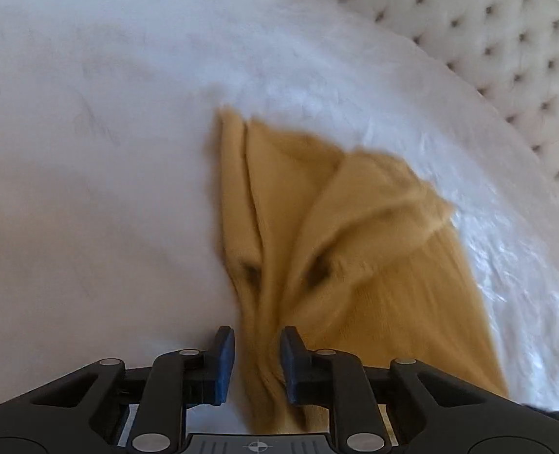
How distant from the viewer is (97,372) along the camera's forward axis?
0.08 m

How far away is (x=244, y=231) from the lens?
0.601 ft

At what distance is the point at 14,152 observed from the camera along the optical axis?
14.5 centimetres

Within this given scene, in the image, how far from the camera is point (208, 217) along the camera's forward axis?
187mm

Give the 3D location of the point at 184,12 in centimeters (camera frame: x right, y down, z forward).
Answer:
(-11.9, -28.5, 40.6)

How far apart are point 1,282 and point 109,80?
0.18 meters

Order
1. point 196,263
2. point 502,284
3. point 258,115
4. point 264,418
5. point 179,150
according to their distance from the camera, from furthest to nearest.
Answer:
point 502,284, point 258,115, point 179,150, point 196,263, point 264,418

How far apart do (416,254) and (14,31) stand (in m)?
0.36

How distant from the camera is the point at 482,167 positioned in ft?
2.37

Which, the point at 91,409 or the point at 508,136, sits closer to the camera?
the point at 91,409

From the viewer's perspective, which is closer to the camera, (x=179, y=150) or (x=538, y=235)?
(x=179, y=150)

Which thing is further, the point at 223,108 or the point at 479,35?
the point at 479,35

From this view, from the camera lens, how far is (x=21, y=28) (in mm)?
217

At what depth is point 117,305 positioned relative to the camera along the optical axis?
126 millimetres

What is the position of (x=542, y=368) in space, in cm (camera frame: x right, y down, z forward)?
(29.5, 14.8, 30.1)

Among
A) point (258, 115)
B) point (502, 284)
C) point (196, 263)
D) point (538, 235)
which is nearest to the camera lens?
point (196, 263)

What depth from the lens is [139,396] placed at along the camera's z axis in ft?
0.27

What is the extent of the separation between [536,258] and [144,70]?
2.195 feet

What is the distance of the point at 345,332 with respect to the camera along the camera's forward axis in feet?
0.56

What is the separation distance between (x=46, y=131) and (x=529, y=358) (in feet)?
1.49

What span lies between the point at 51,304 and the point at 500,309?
383 millimetres

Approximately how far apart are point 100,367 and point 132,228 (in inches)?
3.21

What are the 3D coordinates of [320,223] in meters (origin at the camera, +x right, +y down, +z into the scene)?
(0.023, -0.002, 0.202)
